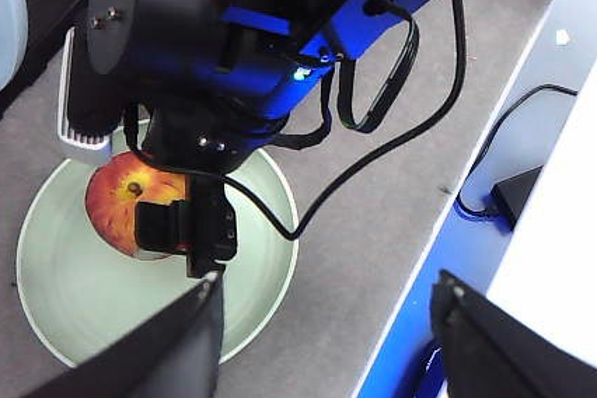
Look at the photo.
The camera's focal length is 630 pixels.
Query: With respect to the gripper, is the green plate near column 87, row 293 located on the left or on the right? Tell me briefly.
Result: Easy: left.
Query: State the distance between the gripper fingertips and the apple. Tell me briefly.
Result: It measures 322 millimetres.
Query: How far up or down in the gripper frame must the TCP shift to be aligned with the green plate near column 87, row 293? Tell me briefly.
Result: The gripper should go 181 millimetres down.
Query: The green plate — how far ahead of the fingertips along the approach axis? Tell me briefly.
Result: The green plate: 300 millimetres.
